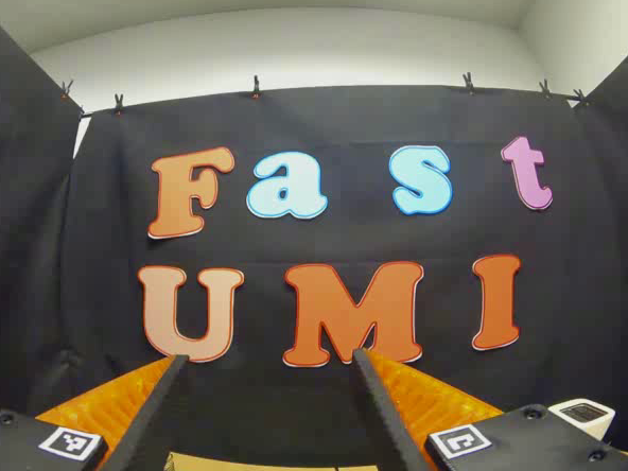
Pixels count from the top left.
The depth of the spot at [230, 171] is 91.8cm.
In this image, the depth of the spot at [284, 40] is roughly 194.2cm.
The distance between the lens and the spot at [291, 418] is 71.1cm.
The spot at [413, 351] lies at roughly 73.3cm from the camera.
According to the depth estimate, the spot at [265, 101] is 102.1cm from the camera.
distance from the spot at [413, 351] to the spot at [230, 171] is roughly 73.1cm
